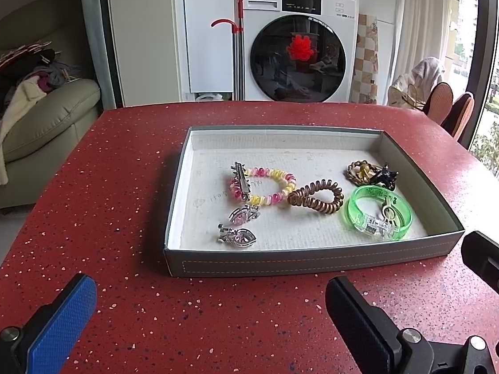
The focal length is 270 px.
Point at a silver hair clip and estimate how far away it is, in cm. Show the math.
Position in the image: (239, 237)
Edges: (219, 233), (256, 240)
Size in the image = √((256 − 219)² + (240 − 233)²) = 38 px
Physical size ≈ 3.4 cm
Depth = focal length × physical size ÷ size in the image = 270 × 3.4 ÷ 38 = 24.2 cm
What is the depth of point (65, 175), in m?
0.351
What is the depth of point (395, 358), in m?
0.052
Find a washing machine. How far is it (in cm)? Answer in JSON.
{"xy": [298, 31], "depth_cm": 107.9}
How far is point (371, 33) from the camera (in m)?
1.071
